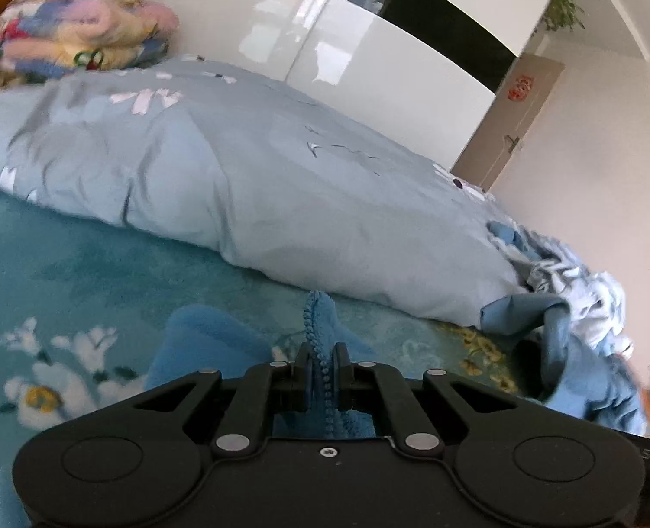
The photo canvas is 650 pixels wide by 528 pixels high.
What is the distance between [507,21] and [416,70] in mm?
671

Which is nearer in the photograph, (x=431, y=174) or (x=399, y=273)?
(x=399, y=273)

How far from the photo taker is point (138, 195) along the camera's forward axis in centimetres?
23.5

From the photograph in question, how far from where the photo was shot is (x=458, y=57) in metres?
1.314

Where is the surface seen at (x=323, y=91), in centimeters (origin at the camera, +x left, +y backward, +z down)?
(0.9, -138.3, -81.7)

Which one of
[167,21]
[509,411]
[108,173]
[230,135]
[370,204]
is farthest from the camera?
[167,21]

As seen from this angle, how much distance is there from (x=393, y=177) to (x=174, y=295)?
40.2 cm

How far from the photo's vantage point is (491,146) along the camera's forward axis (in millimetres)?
2702

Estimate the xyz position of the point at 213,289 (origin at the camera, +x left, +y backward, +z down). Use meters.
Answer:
(0.090, -0.252, 0.020)

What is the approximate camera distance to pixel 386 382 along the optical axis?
9.0 cm

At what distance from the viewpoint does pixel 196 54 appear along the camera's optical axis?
1153 millimetres

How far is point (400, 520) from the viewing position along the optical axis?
3.8cm

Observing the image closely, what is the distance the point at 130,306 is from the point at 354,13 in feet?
5.080

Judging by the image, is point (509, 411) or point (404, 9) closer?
point (509, 411)

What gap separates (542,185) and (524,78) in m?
1.253

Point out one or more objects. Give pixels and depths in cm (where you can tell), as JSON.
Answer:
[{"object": "blue fleece garment", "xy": [207, 339]}, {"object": "teal floral bedspread", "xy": [65, 265], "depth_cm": 19.2}, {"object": "folded patterned blanket", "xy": [73, 32]}, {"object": "tan door", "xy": [510, 119], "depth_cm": 250.5}, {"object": "pale grey-blue duvet", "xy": [247, 188], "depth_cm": 27.6}]

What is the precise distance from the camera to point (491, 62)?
1.322 metres

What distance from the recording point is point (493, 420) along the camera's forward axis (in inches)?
2.41
